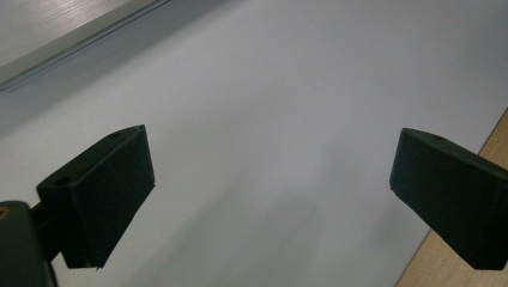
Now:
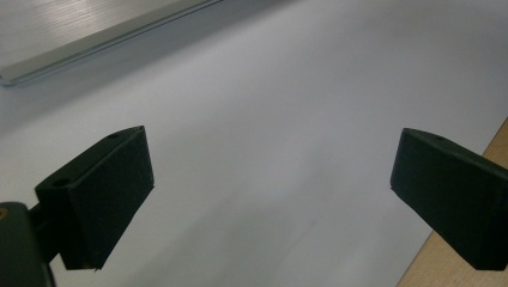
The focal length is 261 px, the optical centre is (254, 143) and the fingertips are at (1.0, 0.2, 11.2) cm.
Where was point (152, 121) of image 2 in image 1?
[146, 116]
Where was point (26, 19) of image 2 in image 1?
[8, 20]
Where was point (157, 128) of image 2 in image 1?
[150, 122]
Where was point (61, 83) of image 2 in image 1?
[49, 83]
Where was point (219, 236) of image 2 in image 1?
[219, 228]
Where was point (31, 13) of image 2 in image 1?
[12, 14]
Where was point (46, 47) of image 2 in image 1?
[29, 47]
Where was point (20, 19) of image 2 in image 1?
[2, 21]
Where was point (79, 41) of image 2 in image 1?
[62, 38]
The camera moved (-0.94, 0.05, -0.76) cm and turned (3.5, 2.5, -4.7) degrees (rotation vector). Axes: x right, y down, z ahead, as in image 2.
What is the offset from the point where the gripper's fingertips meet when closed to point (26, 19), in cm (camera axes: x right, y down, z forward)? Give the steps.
Match in image 1: (8, 20)
Lens distortion: small
Corrected for the turn = (8, 20) rotated by (-3.5, -2.5, 4.7) degrees = (4, 14)
Disparity in x = 4 − 26 = -22 px
Pixels from centre = 4 − 254 = -250 px
Depth = (focal length × move right − pixels from centre × move ahead) / disparity = (261 × (-0.94) − (-250) × (-0.76)) / (-22) = (-245.34 − 190) / (-22) = -435.34 / (-22) = 19.8 cm
Right of the camera = (x − centre x) × depth / focal length = (26 − 254) × 19.8 / 261 = -17.3 cm
Down from the camera = (y − centre y) × depth / focal length = (19 − 143) × 19.8 / 261 = -9.4 cm
From the fingertips = (right, down, depth) − fingertips = (-17.3, -9.4, 19.8) − (1.0, 0.2, 11.2) = (-18.3, -9.6, 8.6) cm
Between the fingers? no
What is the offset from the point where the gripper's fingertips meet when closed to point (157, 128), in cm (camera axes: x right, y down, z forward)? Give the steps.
Match in image 1: (150, 122)
Lens distortion: small
Corrected for the turn = (150, 122) rotated by (-3.5, -2.5, 4.7) degrees = (138, 129)
Disparity in x = 138 − 157 = -19 px
Pixels from centre = 138 − 254 = -116 px
Depth = (focal length × move right − pixels from centre × move ahead) / disparity = (261 × (-0.94) − (-116) × (-0.76)) / (-19) = (-245.34 − 88.16) / (-19) = -333.5 / (-19) = 17.6 cm
Right of the camera = (x − centre x) × depth / focal length = (157 − 254) × 17.6 / 261 = -6.5 cm
Down from the camera = (y − centre y) × depth / focal length = (128 − 143) × 17.6 / 261 = -1.0 cm
From the fingertips = (right, down, depth) − fingertips = (-6.5, -1.0, 17.6) − (1.0, 0.2, 11.2) = (-7.5, -1.2, 6.4) cm
Between the fingers? no
